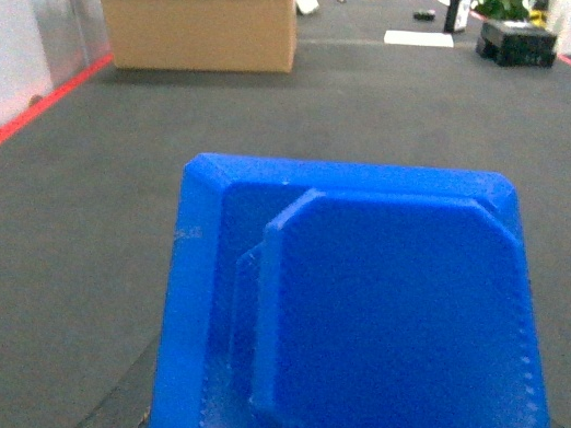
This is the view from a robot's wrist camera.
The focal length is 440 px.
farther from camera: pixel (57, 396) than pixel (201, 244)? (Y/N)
Y.

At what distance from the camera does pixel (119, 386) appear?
0.074 meters.

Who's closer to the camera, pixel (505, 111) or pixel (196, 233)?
Pixel (196, 233).

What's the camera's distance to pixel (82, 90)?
1.005 meters.

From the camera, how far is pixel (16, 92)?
0.884 meters.

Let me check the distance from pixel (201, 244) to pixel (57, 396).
0.375 meters.

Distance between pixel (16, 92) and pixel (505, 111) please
1.007 meters.

